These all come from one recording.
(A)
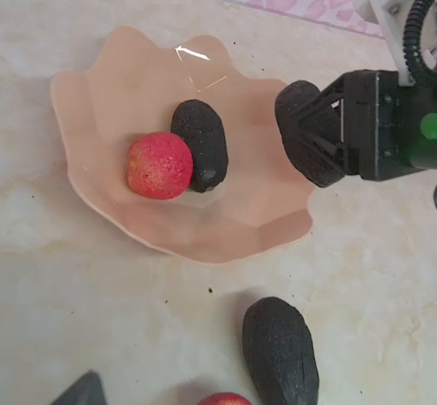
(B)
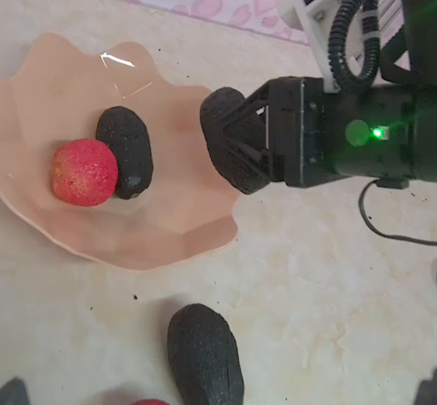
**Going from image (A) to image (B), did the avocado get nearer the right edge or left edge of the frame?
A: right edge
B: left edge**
B: left edge

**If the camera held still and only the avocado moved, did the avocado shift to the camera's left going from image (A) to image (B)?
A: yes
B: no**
A: yes

